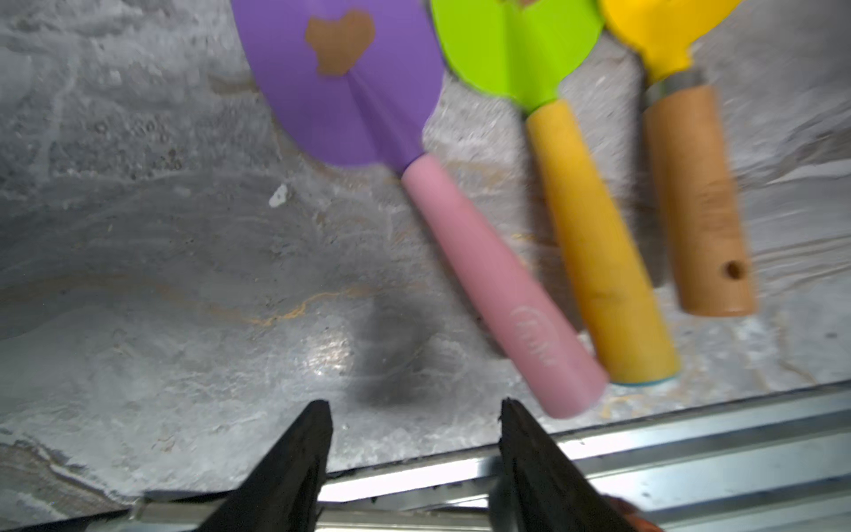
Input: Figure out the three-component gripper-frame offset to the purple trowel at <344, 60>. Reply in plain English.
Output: You'd move 3.2 cm to the left, 9.9 cm up and 8.4 cm forward.
